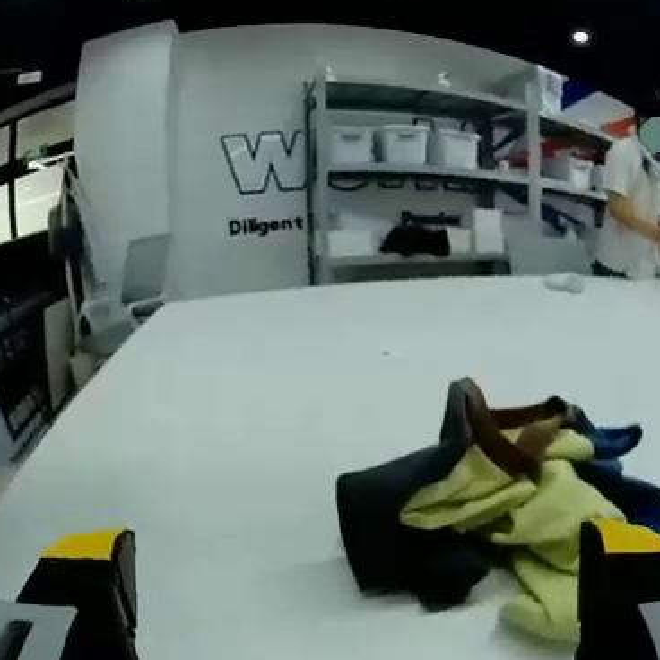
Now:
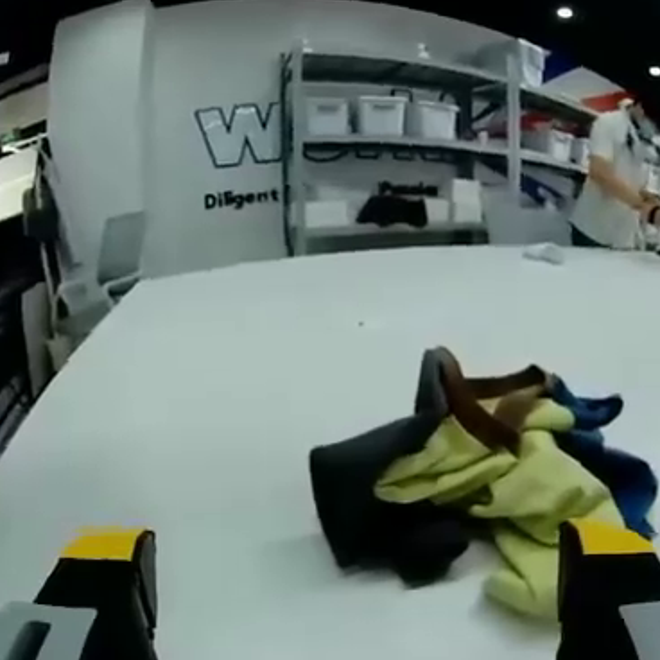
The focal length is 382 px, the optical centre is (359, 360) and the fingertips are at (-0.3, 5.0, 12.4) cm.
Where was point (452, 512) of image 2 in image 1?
[474, 539]
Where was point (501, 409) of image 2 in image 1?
[523, 439]
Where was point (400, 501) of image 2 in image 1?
[424, 527]
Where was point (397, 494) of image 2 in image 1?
[421, 520]
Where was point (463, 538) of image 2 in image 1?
[483, 565]
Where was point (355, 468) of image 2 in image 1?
[381, 495]
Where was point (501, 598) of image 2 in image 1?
[518, 623]
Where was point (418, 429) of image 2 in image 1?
[443, 458]
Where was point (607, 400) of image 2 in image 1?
[626, 430]
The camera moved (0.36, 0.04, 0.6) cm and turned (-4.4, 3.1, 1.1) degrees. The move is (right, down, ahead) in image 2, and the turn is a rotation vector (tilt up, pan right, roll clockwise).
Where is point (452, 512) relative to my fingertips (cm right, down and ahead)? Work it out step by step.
Match in image 1: (474, 539)
Lens distortion: too large to triangulate
Depth ≈ 21.4 cm
Right of the camera ≈ 5.6 cm
Down from the camera ≈ 9.2 cm
From the fingertips = (right, down, depth) - fingertips = (5.6, 9.2, 21.4) - (-0.3, 5.0, 12.4) = (5.9, 4.2, 9.0) cm
If I closed now, would that point be between the fingertips? no
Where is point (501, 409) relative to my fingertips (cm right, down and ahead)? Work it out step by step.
Match in image 1: (523, 439)
Lens distortion: too large to triangulate
Depth ≈ 24.8 cm
Right of the camera ≈ 9.7 cm
Down from the camera ≈ 3.4 cm
From the fingertips = (right, down, depth) - fingertips = (9.7, 3.4, 24.8) - (-0.3, 5.0, 12.4) = (10.0, -1.6, 12.4) cm
If I closed now, would that point be between the fingertips? no
